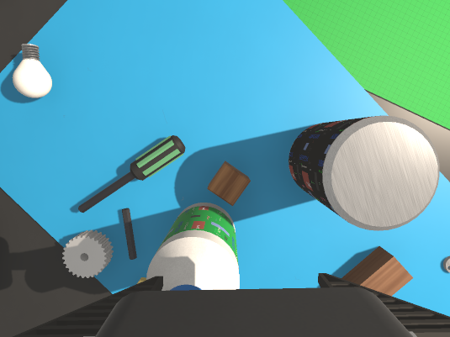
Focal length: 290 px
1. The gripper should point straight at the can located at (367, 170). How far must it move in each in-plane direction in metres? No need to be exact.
right 0.08 meters and up 0.04 meters
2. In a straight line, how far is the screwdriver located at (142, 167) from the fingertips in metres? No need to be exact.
~0.17 meters
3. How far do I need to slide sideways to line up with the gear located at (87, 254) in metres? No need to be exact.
left 0.14 meters
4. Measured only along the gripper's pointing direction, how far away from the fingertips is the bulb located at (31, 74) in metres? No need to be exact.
~0.14 meters
